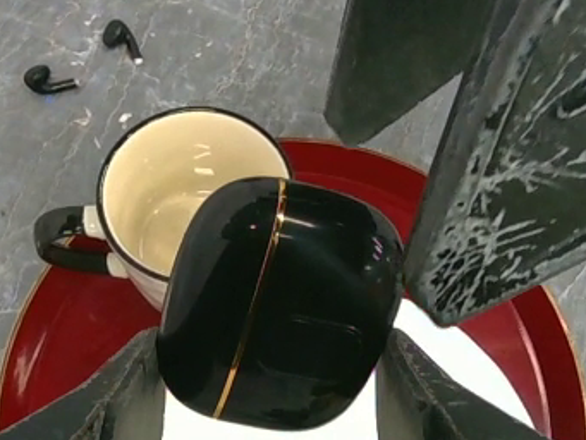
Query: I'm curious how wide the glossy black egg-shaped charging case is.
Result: 44mm
